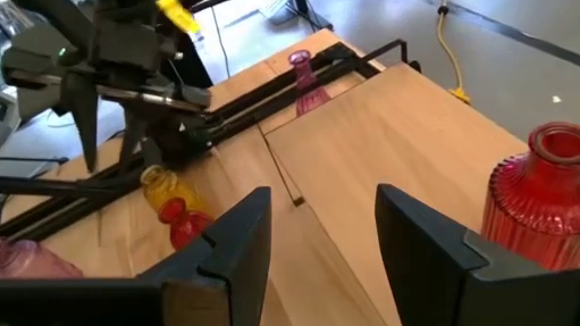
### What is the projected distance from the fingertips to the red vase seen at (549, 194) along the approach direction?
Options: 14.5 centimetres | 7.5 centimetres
7.5 centimetres

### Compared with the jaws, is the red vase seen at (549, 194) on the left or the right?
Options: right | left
right

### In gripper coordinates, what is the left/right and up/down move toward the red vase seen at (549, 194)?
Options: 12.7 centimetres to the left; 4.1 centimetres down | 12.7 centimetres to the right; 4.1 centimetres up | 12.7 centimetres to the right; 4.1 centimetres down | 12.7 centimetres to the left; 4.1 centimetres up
12.7 centimetres to the right; 4.1 centimetres down

